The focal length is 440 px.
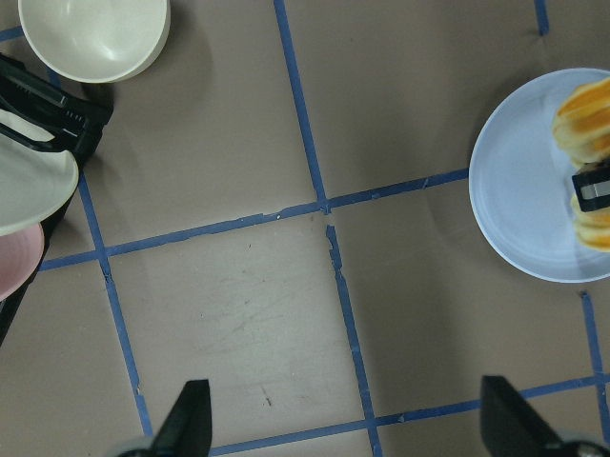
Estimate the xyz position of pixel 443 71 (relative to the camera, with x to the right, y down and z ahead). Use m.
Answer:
(0.133, -0.155, 0.437)

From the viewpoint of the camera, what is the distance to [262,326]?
1.564 feet

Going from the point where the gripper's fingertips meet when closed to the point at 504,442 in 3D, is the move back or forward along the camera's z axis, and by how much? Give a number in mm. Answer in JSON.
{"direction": "back", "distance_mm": 34}

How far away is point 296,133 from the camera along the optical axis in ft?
1.485

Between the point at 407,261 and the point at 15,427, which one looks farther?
the point at 15,427

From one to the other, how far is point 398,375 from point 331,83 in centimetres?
31.5

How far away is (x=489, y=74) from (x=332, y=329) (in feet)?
1.000

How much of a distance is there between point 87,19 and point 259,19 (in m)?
0.175

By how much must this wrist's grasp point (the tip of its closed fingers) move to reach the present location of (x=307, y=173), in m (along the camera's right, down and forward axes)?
(-0.014, -0.115, 0.296)

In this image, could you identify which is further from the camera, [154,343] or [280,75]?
[154,343]

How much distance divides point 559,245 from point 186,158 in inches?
15.40

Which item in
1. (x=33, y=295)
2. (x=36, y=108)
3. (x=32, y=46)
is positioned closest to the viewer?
(x=32, y=46)

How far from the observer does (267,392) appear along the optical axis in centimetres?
48.4

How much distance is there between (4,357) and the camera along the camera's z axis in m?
0.497

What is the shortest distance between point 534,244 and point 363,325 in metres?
0.191

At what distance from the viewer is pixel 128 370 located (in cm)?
49.0

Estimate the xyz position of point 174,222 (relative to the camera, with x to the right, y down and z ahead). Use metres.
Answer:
(-0.143, -0.006, 0.470)

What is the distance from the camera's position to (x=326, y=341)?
1.556 feet

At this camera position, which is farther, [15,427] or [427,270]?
[15,427]

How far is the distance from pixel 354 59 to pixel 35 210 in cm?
32.9

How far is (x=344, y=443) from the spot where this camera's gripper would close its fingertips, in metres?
0.372

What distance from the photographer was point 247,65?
17.64 inches

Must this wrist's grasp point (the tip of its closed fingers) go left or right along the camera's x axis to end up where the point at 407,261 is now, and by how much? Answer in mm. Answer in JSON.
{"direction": "right", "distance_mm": 91}

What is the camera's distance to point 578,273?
432mm

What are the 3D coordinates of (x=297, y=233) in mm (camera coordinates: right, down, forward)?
(-12, 6, 464)

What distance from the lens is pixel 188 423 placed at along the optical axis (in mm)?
121

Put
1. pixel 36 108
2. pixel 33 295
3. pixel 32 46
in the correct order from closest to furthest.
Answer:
pixel 32 46
pixel 36 108
pixel 33 295
